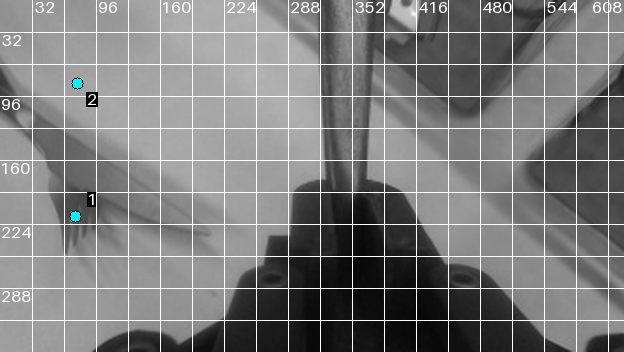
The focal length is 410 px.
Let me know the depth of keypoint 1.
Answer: Close to 0.21 m.
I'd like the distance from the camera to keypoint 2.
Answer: The depth is 0.23 m.
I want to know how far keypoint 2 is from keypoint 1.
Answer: About 0.08 m.
